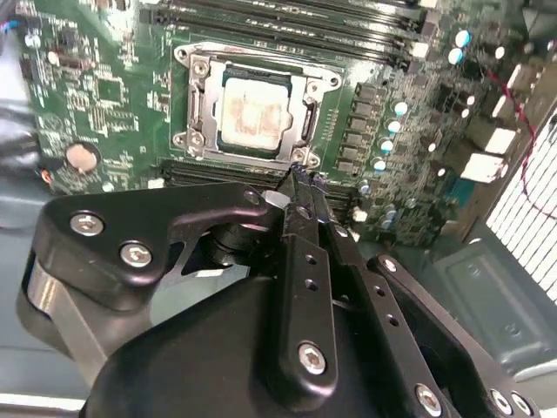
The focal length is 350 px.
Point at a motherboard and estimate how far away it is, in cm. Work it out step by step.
Location: (157, 93)
Edges: (36, 122), (499, 122)
Apparent size = 499 - 36 = 463 px
True size ≈ 29.8 cm
Depth = focal length × true size / apparent size = 350 × 29.8 / 463 = 22.5 cm
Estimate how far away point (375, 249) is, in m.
0.280
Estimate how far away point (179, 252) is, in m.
0.092
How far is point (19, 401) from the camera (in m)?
0.140
